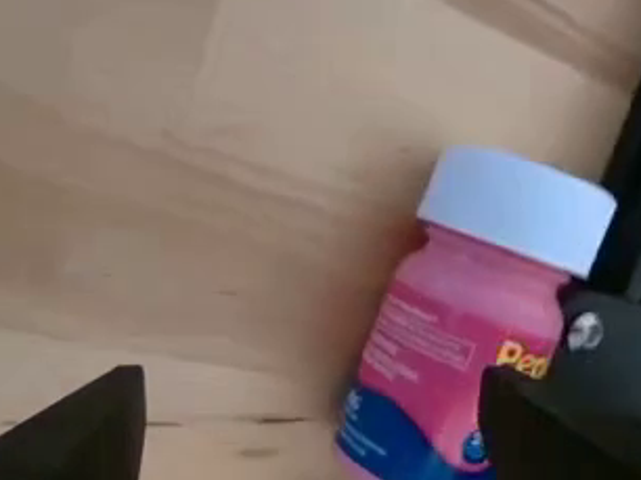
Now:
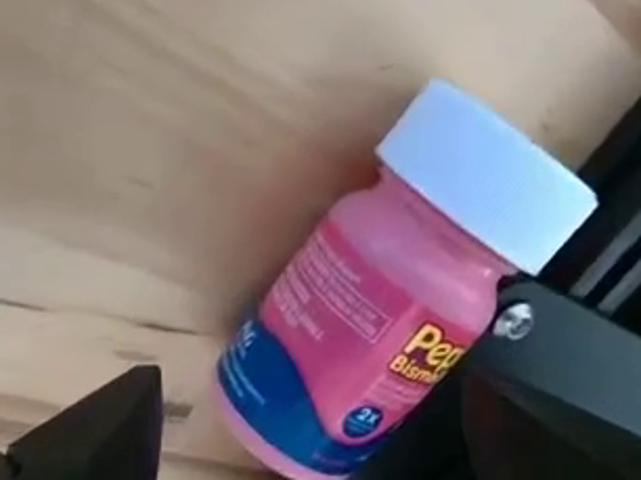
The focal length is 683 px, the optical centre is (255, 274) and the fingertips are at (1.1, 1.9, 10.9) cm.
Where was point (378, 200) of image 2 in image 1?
[430, 251]
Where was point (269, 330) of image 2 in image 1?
[371, 388]
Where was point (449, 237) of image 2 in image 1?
[500, 262]
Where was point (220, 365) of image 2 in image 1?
[338, 436]
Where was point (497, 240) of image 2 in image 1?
[542, 250]
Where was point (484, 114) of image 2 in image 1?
[498, 156]
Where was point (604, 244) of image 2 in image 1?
out of view
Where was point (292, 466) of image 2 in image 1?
out of view
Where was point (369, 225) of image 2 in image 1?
[429, 271]
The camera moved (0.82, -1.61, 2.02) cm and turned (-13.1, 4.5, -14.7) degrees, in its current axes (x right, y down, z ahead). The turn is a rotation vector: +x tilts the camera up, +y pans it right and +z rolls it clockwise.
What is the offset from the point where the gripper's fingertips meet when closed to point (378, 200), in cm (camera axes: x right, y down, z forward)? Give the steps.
Same point in image 1: (430, 251)
Lens distortion: small
Without the rotation = (430, 251) rotated by (13.1, -4.5, 14.7) degrees = (398, 134)
Disparity in y = 134 - 200 = -66 px
Pixels from centre = 134 - 274 = -140 px
Depth = (focal length * move down - pixels from centre * move ahead) / disparity = (683 * (-1.61) - (-140) * 2.02) / (-66) = (-1099.63 - (-282.8)) / (-66) = -816.83 / (-66) = 12.4 cm
Right of the camera = (x - centre x) * depth / focal length = (378 - 255) * 12.4 / 683 = 2.2 cm
Down from the camera = (y - centre y) * depth / focal length = (200 - 274) * 12.4 / 683 = -1.3 cm
Offset = (right, down, depth) - fingertips = (2.2, -1.3, 12.4) - (1.1, 1.9, 10.9) = (1.1, -3.2, 1.5) cm
Would closing now pinch that exact spot? no
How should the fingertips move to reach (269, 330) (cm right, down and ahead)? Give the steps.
Same point in image 1: (371, 388)
Lens distortion: small
Without the rotation = (371, 388) rotated by (13.1, -4.5, 14.7) degrees = (303, 250)
Disparity in y = 250 - 330 = -80 px
Pixels from centre = 250 - 274 = -24 px
Depth = (focal length * move down - pixels from centre * move ahead) / disparity = (683 * (-1.61) - (-24) * 2.02) / (-80) = (-1099.63 - (-48.48)) / (-80) = -1051.15 / (-80) = 13.1 cm
Right of the camera = (x - centre x) * depth / focal length = (269 - 255) * 13.1 / 683 = 0.3 cm
Down from the camera = (y - centre y) * depth / focal length = (330 - 274) * 13.1 / 683 = 1.1 cm
Offset = (right, down, depth) - fingertips = (0.3, 1.1, 13.1) - (1.1, 1.9, 10.9) = (-0.8, -0.8, 2.2) cm
Would closing now pinch that exact spot? no
